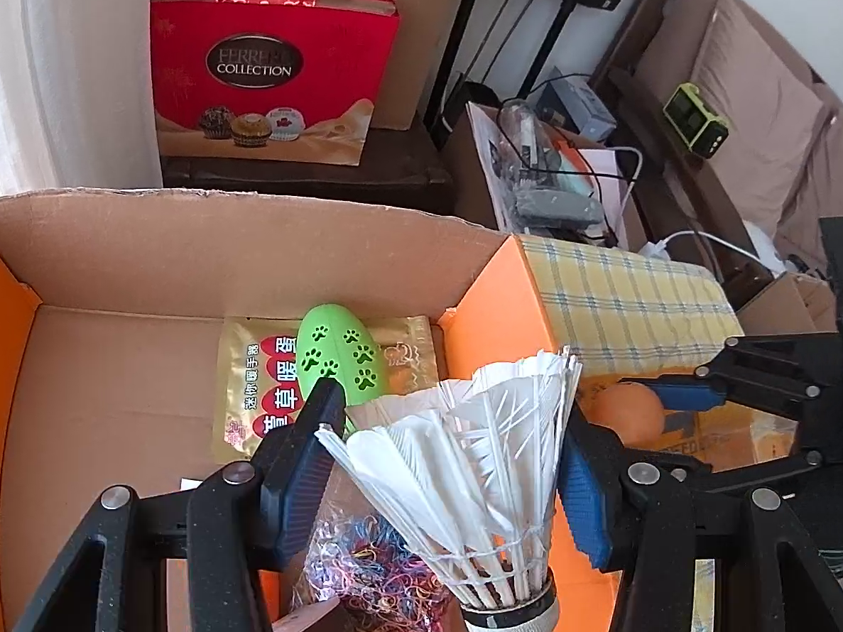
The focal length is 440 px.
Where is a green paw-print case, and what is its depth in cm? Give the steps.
Position in the image: (341, 352)
Opposite edges: (295, 353), (383, 353)
Apparent size = 383 - 295 = 88 px
Actual size ≈ 4.4 cm
Depth = focal length × actual size / apparent size = 440 × 4.4 / 88 = 22.0 cm
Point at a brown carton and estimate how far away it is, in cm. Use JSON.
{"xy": [422, 33], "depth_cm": 55.2}
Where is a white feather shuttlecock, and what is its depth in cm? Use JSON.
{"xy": [479, 473], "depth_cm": 8.0}
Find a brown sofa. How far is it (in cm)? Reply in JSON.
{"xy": [763, 104], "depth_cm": 78.3}
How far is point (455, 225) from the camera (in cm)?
20.5
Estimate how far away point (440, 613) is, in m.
0.157
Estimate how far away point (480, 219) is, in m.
0.621
